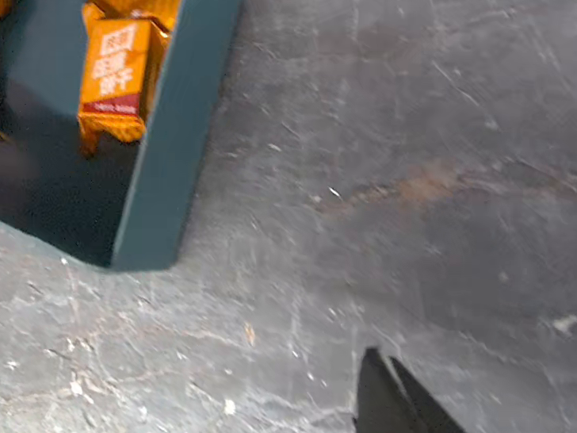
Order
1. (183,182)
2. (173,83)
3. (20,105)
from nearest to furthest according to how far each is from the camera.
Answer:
(173,83)
(183,182)
(20,105)

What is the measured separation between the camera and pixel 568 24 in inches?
8.41

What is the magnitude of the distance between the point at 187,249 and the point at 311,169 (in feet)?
0.193

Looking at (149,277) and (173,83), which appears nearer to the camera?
(173,83)

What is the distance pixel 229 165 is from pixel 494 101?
0.100 metres

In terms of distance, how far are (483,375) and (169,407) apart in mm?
110

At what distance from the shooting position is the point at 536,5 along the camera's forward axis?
0.215 m

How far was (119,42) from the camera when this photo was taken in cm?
21.2

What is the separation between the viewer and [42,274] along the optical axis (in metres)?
0.230

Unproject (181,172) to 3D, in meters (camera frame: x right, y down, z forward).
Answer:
(-0.041, -0.016, 0.202)

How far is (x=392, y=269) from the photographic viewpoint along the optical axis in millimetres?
213

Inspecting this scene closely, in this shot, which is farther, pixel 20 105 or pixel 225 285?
pixel 20 105

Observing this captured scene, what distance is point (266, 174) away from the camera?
8.74 inches

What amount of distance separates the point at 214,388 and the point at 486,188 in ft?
0.393

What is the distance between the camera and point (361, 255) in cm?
21.4

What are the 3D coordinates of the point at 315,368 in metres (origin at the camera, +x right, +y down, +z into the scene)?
(0.006, 0.049, 0.212)

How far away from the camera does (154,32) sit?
0.695 ft

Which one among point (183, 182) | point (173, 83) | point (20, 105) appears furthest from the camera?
point (20, 105)

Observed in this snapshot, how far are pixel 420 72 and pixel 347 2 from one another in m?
0.040

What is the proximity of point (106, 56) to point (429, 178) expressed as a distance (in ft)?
0.445

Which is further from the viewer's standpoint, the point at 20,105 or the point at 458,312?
the point at 20,105

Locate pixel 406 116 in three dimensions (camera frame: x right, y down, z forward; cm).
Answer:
(4.3, -3.7, 21.8)

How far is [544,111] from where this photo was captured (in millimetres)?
212
